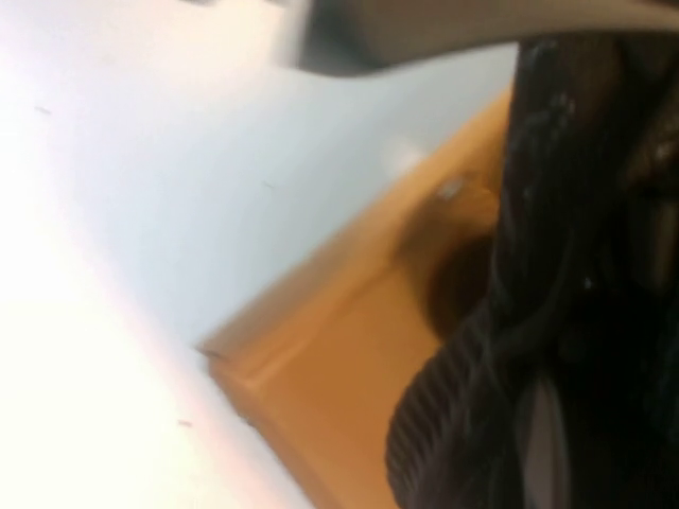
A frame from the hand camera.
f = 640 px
At what distance from the camera does the spot at pixel [395, 305] appear? No need to be exact.
Maybe 41 centimeters.
does the spot at pixel [487, 163] sit further than 30 centimeters away from the lens
Return a boolean.
True
Is it more than 55 centimeters from the camera to the spot at pixel [350, 388]? Return a boolean.
False
